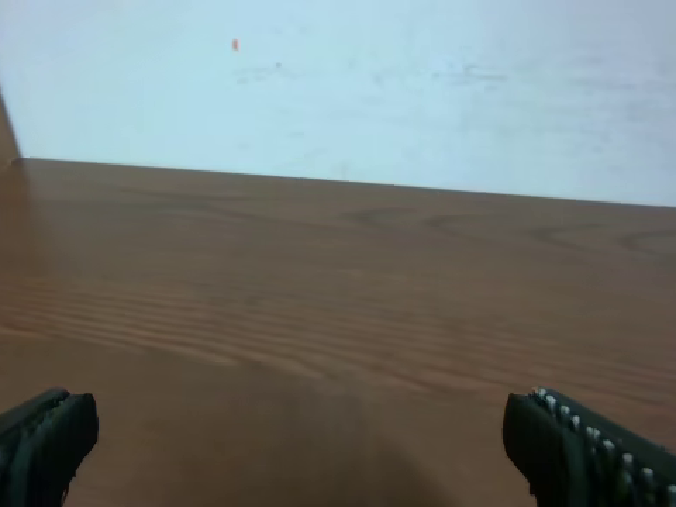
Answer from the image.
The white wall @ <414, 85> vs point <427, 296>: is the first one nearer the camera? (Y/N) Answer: N
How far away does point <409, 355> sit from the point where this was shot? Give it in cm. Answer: 35.0 cm
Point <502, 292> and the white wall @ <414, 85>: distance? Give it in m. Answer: 0.276 m
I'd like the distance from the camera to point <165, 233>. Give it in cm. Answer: 48.9 cm
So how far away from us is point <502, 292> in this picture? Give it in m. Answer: 0.424 m
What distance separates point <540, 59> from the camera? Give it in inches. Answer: 20.8 in
